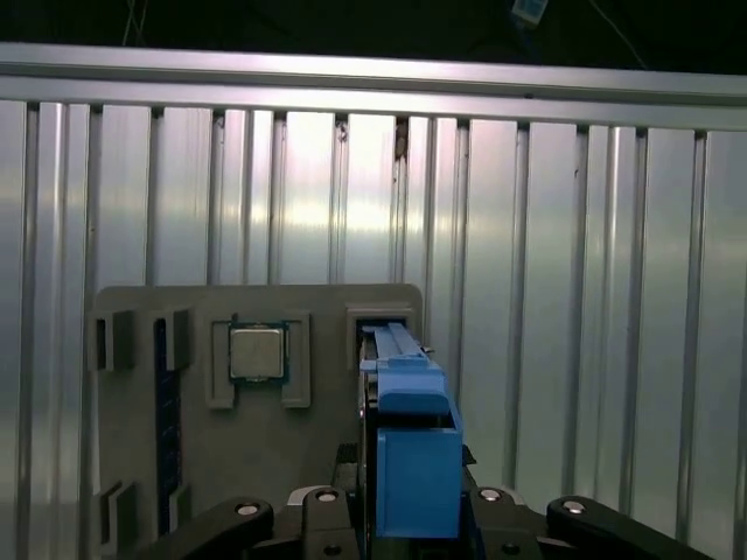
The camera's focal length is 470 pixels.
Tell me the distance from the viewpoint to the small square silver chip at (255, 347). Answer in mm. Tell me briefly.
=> The z-distance from the camera to the small square silver chip at (255, 347) is 282 millimeters.
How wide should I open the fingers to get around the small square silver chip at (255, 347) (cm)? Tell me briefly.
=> The real-world width of the small square silver chip at (255, 347) is close to 3.2 centimeters.
